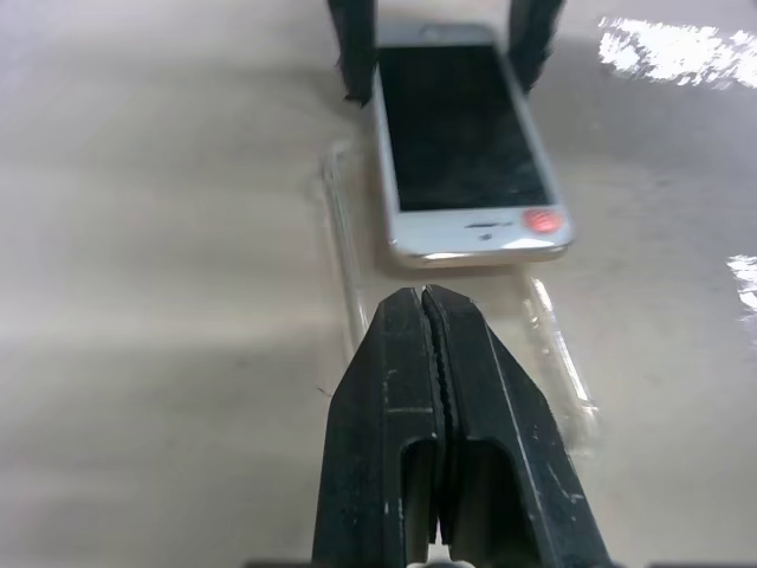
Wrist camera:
- What depth would a depth sensor at the camera report for the phone near (468,186) in cm? Digits only.
= 14.5
- I need the width of the phone near (468,186). (Unit: cm) Digits only.
= 5.5
